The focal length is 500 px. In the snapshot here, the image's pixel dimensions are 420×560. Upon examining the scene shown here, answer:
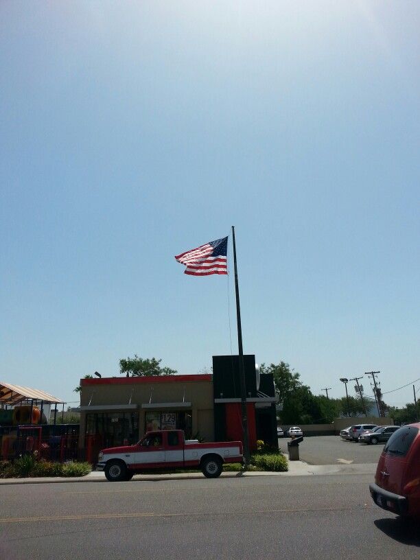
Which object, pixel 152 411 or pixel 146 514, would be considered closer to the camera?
pixel 146 514

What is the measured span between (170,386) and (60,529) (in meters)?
19.1

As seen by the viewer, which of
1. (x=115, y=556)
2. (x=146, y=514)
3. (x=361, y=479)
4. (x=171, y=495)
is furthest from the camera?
(x=361, y=479)

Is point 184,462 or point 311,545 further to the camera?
point 184,462

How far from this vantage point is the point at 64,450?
23.5 m

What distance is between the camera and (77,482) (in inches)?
707

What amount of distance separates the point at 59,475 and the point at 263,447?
10.9m

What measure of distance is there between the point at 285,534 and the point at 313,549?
37.0 inches

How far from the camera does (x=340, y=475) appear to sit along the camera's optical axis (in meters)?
17.3

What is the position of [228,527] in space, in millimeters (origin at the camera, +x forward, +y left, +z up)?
(8523, -311, -4236)

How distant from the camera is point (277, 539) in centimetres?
765

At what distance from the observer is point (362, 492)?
12.1m

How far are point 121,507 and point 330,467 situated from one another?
13.2 meters

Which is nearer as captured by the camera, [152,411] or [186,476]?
[186,476]

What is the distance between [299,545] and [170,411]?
68.7 ft

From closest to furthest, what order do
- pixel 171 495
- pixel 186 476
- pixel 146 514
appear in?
pixel 146 514 → pixel 171 495 → pixel 186 476

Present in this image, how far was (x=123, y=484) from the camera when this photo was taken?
15977mm

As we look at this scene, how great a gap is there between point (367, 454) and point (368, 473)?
1144 centimetres

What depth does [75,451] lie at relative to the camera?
24.3 meters

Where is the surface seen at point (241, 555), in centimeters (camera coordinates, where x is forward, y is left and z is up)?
(690, -43, -382)

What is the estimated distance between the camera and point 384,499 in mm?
8148

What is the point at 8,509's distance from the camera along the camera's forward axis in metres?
11.0

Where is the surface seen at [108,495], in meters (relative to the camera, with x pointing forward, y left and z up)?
(12.75, 2.61, -5.53)
